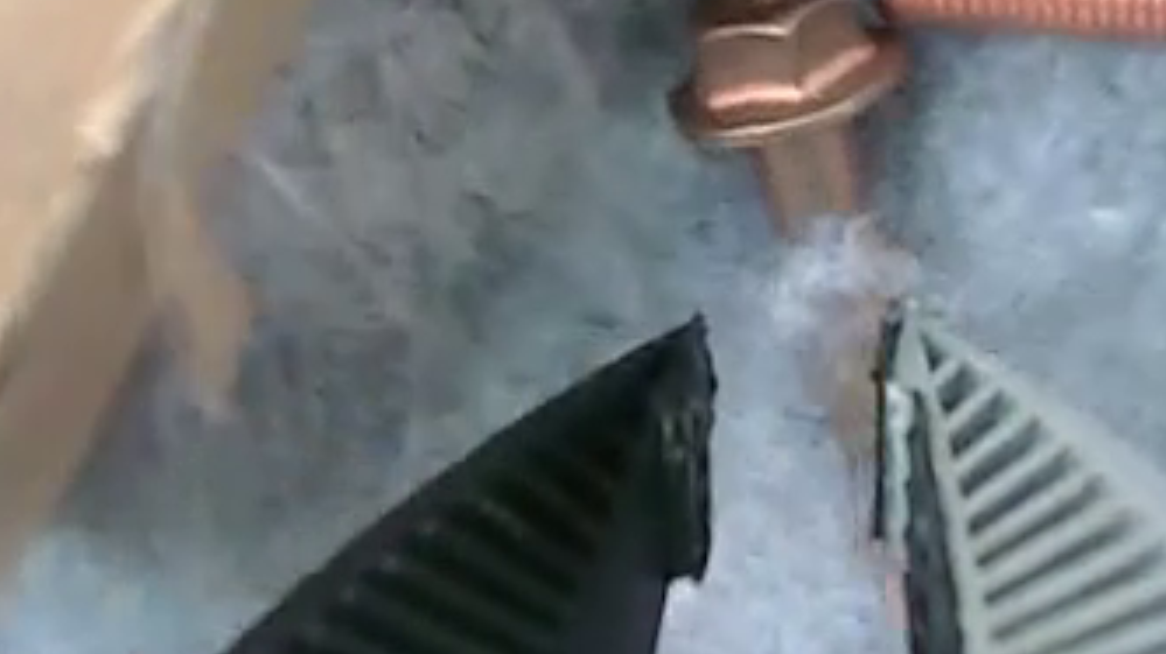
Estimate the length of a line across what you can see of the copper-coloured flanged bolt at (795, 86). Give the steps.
True span ~ 1.6 cm
Edges: (733, 146), (867, 18)
Span in pixels = sqrt((867 - 733)**2 + (146 - 18)**2) = 185 px
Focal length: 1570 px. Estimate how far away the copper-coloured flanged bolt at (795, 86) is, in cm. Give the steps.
Distance = focal length * true span / span in pixels = 1570 * 1.6 / 185 = 13.6 cm
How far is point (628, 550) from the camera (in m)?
0.110
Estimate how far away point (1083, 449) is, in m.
0.112
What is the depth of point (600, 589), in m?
0.102
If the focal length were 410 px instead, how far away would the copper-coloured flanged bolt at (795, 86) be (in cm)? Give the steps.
Distance = focal length * true span / span in pixels = 410 * 1.6 / 185 = 3.5 cm
